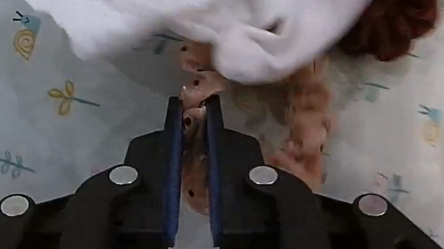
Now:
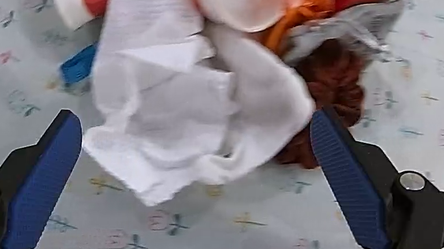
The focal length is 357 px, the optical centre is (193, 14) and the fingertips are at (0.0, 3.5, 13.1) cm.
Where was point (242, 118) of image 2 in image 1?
out of view
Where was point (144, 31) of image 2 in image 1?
out of view
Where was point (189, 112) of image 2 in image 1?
out of view
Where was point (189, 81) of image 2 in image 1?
out of view
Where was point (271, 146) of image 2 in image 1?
[342, 13]
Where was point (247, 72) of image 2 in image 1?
out of view
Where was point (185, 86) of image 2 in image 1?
out of view
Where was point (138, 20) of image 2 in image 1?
out of view
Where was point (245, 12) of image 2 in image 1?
out of view
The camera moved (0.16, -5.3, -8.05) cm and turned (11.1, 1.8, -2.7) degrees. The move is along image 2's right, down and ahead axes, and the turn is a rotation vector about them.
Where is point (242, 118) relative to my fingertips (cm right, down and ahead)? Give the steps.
In image 1: out of view, so can't triangulate
Estimated depth ≈ 21.7 cm
Right of the camera ≈ 3.1 cm
Down from the camera ≈ 6.6 cm
Offset = (right, down, depth) − fingertips = (3.1, 6.6, 21.7) − (0.0, 3.5, 13.1) = (3.1, 3.1, 8.6) cm
If I closed now, would that point be between the fingertips? no
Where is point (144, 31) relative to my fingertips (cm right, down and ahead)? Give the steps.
In image 1: out of view, so can't triangulate
Estimated depth ≈ 20.1 cm
Right of the camera = (x − centre x) × depth ÷ focal length = (144 − 193) × 20.1 ÷ 357 = -2.8 cm
Down from the camera = (y − centre y) × depth ÷ focal length = (31 − 14) × 20.1 ÷ 357 = 1.0 cm
Offset = (right, down, depth) − fingertips = (-2.8, 1.0, 20.1) − (0.0, 3.5, 13.1) = (-2.8, -2.5, 7.0) cm
If I closed now, would that point be between the fingertips? no
